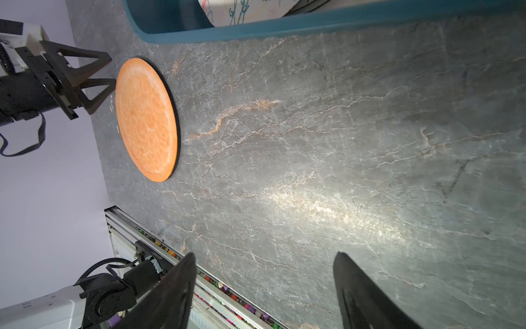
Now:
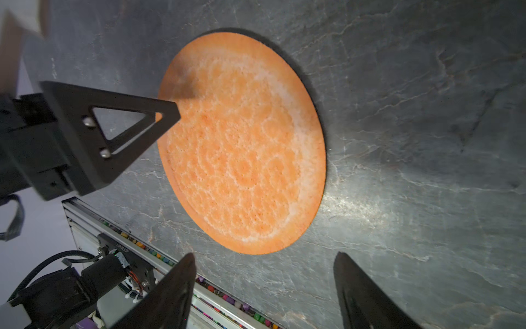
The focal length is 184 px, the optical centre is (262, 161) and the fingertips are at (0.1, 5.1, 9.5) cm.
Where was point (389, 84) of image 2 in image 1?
[386, 146]
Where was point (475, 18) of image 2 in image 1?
[447, 108]
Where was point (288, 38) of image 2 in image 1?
[307, 105]
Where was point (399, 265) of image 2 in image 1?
[399, 289]
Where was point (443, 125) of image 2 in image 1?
[428, 181]
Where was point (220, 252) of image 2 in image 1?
[245, 266]
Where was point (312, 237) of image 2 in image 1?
[326, 259]
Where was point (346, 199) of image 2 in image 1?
[354, 231]
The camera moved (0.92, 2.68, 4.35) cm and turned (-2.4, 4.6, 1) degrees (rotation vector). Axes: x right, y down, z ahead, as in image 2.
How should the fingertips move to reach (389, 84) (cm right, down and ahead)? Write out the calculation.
In image 1: (386, 146)
Lens distortion: small
Corrected for the turn = (386, 146) rotated by (2.4, -4.6, -1) degrees = (366, 137)
Parallax in y = 137 - 84 = 53 px
Pixels from centre = 137 - 161 = -24 px
Depth = (focal length * move down - pixels from centre * move ahead) / parallax = (184 * 2.68 - (-24) * 4.35) / 53 = (493.12 - (-104.4)) / 53 = 597.52 / 53 = 11.3 cm
Right of the camera: about 7.8 cm
Down from the camera: about -4.4 cm
From the fingertips = (right, down, depth) - fingertips = (7.8, -4.4, 11.3) - (0.1, 5.1, 9.5) = (7.7, -9.5, 1.8) cm
Between the fingers? no
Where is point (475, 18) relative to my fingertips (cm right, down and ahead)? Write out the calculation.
In image 1: (447, 108)
Lens distortion: small
Corrected for the turn = (447, 108) rotated by (2.4, -4.6, -1) degrees = (421, 101)
Parallax in y = 101 - 18 = 83 px
Pixels from centre = 101 - 161 = -60 px
Depth = (focal length * move down - pixels from centre * move ahead) / parallax = (184 * 2.68 - (-60) * 4.35) / 83 = (493.12 - (-261)) / 83 = 754.12 / 83 = 9.1 cm
Right of the camera: about 10.5 cm
Down from the camera: about -6.6 cm
From the fingertips = (right, down, depth) - fingertips = (10.5, -6.6, 9.1) - (0.1, 5.1, 9.5) = (10.4, -11.7, -0.4) cm
Between the fingers? no
